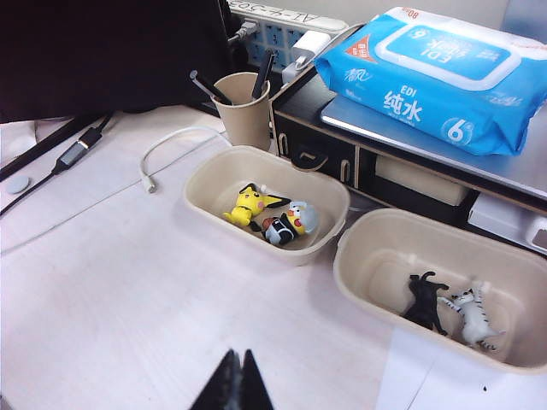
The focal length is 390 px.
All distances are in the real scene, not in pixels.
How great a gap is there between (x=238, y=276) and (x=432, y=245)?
0.658 ft

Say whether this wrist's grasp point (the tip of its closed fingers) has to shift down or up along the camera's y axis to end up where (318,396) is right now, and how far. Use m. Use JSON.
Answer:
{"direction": "down", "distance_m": 0.126}

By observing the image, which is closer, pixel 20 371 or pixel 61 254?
pixel 20 371

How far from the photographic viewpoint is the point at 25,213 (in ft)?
1.695

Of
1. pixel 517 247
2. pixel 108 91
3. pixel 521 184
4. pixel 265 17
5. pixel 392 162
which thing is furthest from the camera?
pixel 265 17

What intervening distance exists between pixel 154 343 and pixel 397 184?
0.297 m

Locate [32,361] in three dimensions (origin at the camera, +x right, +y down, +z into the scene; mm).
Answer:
(-239, 154, 379)

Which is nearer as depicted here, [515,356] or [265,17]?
[515,356]

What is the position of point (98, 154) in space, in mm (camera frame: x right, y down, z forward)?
(-268, -74, 583)

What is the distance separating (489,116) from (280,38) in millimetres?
407

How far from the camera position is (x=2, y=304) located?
427mm

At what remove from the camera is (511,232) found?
0.351 meters

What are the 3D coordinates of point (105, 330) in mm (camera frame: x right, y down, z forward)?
(-173, 127, 392)

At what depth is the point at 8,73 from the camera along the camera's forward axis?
0.526m

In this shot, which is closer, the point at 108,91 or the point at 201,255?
the point at 201,255

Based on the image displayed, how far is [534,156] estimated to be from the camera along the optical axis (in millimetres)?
320

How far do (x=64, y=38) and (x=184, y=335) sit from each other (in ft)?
1.285

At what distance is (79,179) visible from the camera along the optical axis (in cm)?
55.1

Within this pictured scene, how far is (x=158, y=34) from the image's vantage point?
1.574ft

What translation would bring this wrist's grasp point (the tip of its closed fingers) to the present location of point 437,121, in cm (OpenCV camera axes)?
(14.2, -10.6, 23.1)

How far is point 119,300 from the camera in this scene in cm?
41.3

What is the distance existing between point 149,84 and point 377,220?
0.361m

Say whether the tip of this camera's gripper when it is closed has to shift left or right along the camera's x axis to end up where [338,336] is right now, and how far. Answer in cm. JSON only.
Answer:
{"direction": "right", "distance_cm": 6.5}

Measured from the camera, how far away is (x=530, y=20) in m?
0.362

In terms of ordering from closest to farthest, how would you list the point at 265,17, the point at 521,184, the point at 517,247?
the point at 521,184 < the point at 517,247 < the point at 265,17

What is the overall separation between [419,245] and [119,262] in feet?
1.079

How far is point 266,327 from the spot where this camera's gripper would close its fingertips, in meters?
0.290
